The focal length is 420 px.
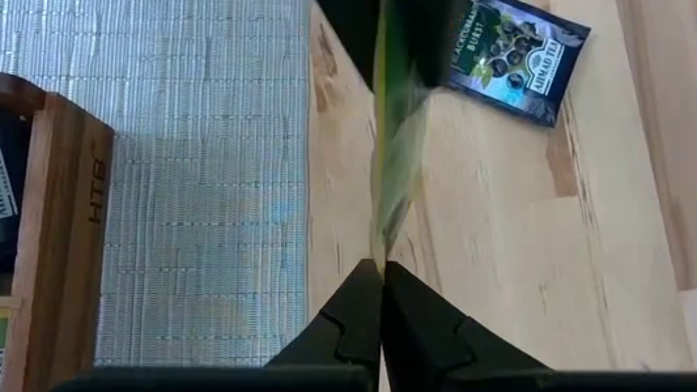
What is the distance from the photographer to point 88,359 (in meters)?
0.195

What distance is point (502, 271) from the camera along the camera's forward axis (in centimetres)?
21.8

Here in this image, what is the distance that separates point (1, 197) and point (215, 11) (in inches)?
5.42

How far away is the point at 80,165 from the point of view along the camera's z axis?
19.2cm

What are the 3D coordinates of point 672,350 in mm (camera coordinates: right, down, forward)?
(169, 81, 215)

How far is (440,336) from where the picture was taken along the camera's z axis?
0.218ft

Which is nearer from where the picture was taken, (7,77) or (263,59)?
(7,77)

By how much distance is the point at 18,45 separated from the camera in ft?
0.738

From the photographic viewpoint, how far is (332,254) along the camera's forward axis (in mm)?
216

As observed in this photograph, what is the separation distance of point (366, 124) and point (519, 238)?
0.330 ft

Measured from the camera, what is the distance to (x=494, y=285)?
0.217 meters

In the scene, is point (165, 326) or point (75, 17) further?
point (75, 17)

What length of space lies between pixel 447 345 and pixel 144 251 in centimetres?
18.9

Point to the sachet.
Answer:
[382,245]

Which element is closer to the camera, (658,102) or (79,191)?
(79,191)

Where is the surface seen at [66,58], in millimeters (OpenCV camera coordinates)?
(-150, -73, 225)

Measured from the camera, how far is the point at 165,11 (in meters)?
0.232

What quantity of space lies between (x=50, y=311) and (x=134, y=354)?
4.7 cm
